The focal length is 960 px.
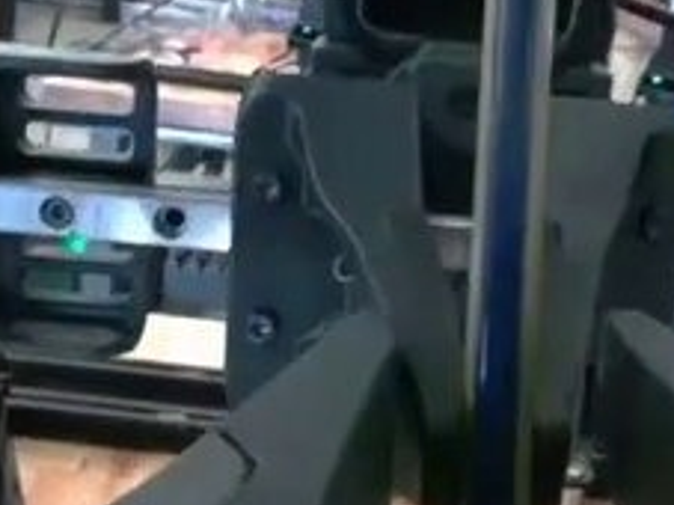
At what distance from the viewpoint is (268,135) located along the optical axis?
0.178m

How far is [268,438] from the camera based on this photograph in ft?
0.243

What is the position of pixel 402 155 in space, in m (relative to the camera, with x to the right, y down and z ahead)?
(0.012, -0.018, 0.174)

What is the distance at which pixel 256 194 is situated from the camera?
0.180 m

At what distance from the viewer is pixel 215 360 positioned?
0.645m

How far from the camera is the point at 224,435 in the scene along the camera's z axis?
0.075 m

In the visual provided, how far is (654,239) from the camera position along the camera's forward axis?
0.568ft

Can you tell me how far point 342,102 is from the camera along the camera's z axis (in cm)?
17.7

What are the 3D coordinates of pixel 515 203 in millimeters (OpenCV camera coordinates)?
(18, -5, 94)

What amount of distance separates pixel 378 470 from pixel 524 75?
40 millimetres

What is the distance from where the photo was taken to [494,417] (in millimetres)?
95

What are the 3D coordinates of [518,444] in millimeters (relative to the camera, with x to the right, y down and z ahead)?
(18, 19, 96)

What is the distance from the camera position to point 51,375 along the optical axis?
596 millimetres
